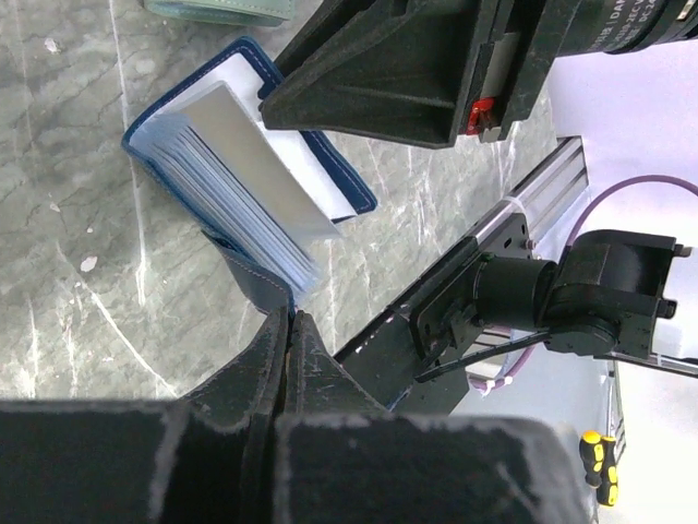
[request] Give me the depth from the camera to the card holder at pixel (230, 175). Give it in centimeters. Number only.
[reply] 18.2
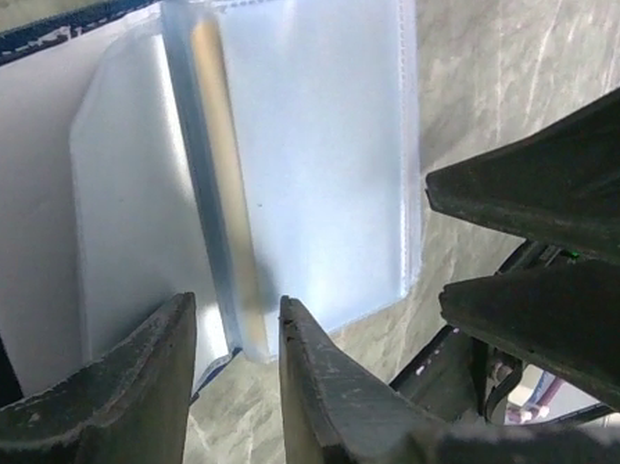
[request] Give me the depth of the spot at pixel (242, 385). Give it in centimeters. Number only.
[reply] 18.9
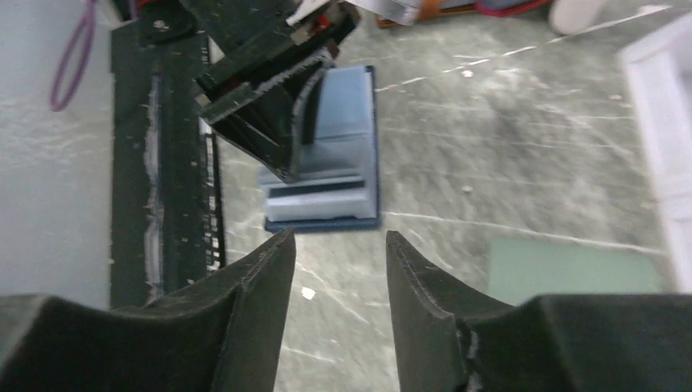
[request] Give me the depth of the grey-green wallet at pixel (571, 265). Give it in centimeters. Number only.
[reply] 24.5
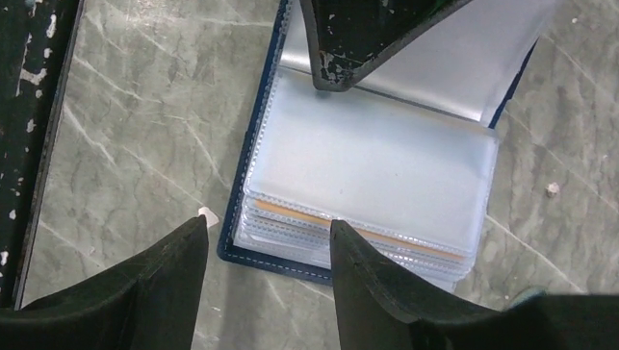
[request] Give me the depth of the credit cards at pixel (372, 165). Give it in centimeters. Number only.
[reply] 16.4
